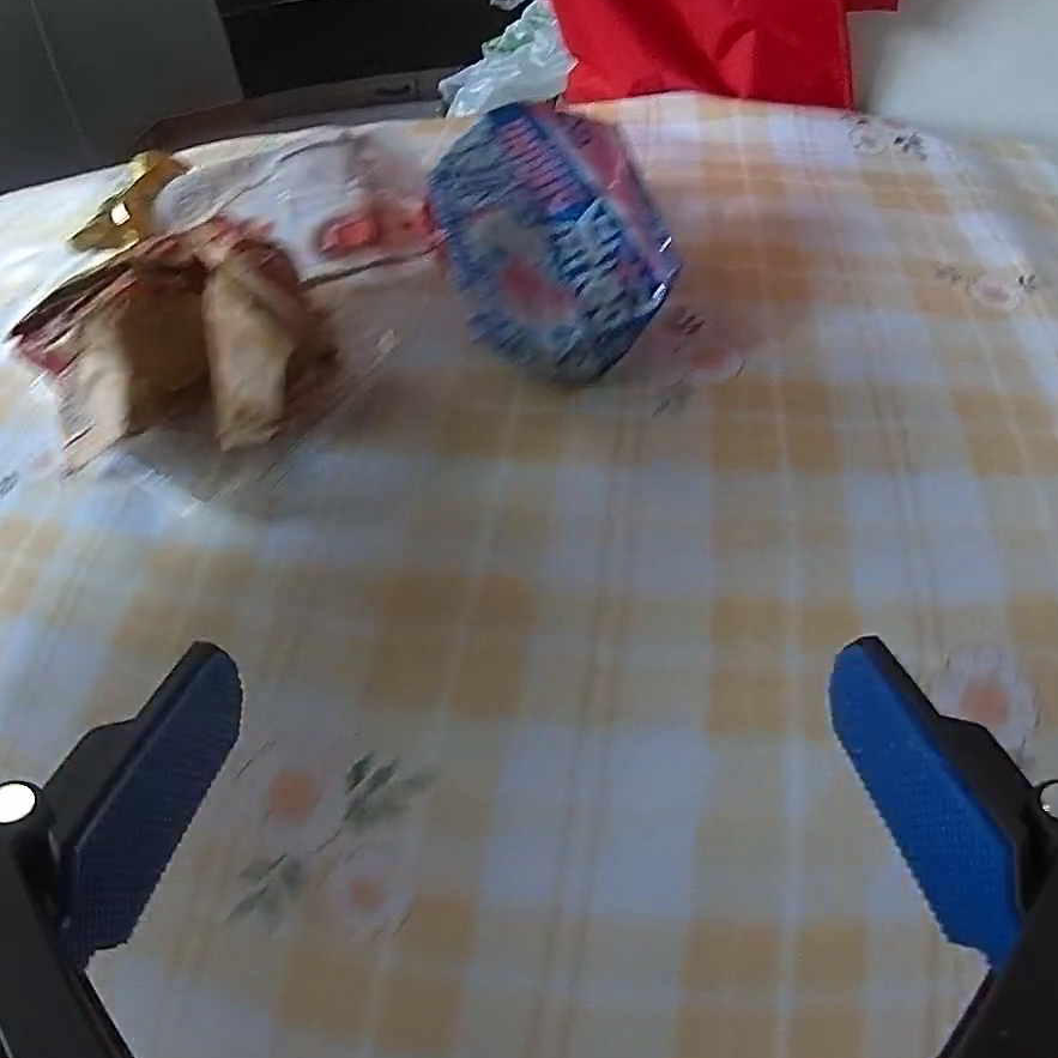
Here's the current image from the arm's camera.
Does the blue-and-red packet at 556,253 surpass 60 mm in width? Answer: yes
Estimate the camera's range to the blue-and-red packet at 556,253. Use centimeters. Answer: 29.2 cm
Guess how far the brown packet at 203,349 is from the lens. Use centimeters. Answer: 27.8 cm
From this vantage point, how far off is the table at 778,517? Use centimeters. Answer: 24.7 cm
